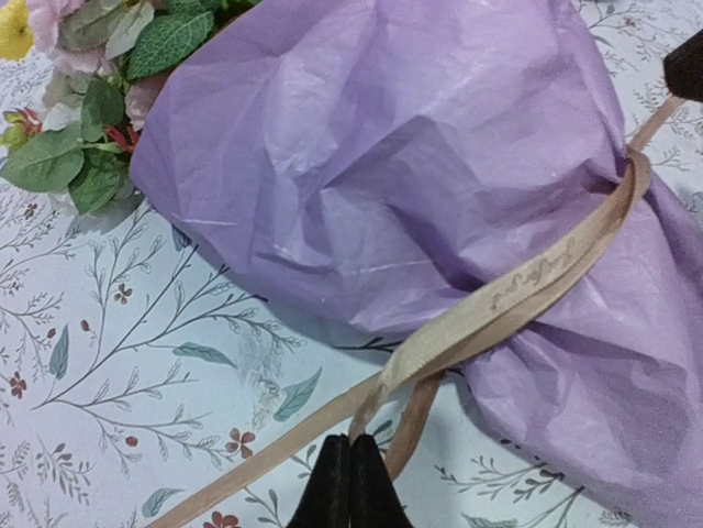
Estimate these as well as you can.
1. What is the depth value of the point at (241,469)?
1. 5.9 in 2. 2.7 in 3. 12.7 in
1
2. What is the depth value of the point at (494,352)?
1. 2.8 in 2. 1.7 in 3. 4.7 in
3
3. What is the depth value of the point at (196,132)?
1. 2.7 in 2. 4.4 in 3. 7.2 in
2
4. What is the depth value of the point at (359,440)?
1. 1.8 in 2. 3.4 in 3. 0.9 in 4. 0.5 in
2
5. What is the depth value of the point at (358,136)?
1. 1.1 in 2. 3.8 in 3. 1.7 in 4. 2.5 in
2
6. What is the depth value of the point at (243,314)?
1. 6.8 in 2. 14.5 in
1
